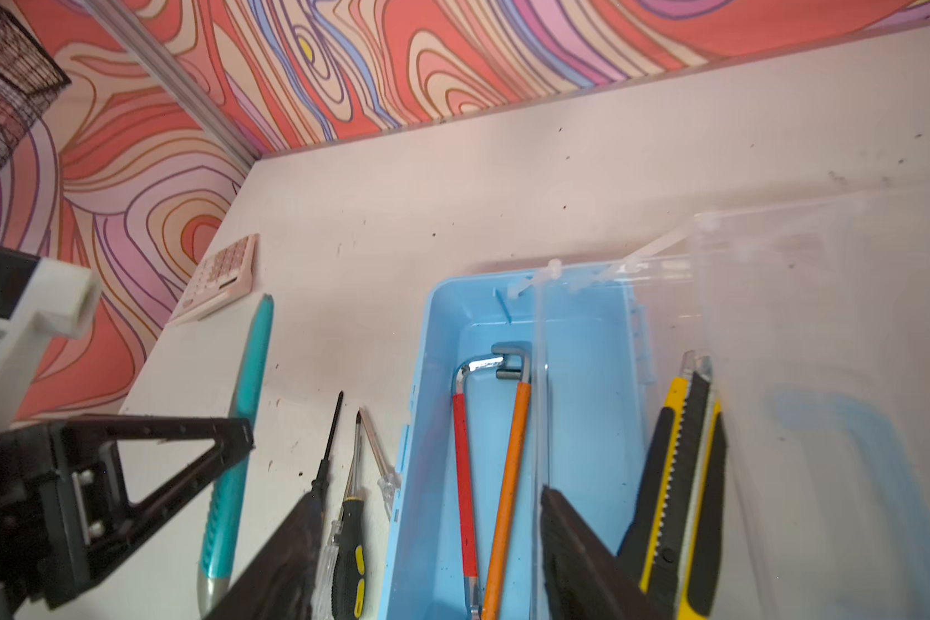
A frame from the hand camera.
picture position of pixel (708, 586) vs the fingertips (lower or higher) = lower
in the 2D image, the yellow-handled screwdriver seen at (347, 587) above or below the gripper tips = below
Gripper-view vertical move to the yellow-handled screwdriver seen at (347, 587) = down
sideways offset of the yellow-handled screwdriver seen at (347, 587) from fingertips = 0.06 m to the left
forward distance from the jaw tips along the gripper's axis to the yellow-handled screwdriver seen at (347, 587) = 0.10 m
